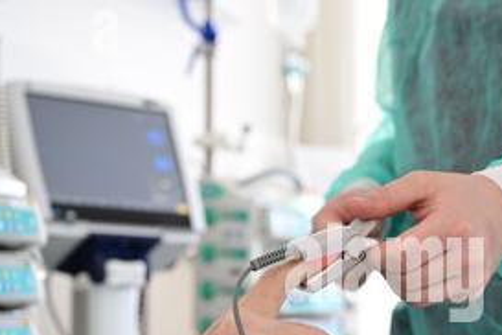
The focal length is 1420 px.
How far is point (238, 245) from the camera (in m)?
2.739
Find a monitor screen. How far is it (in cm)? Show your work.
Location: (107, 162)
Edge pixels: (30, 116), (188, 208)
Span in pixels = sqrt((188 - 30)**2 + (208 - 116)**2) = 183 px
True span ~ 29.0 cm
Depth = focal length * true span / span in pixels = 1420 * 29.0 / 183 = 225.0 cm
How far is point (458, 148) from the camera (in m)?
1.534
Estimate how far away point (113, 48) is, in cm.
287.9
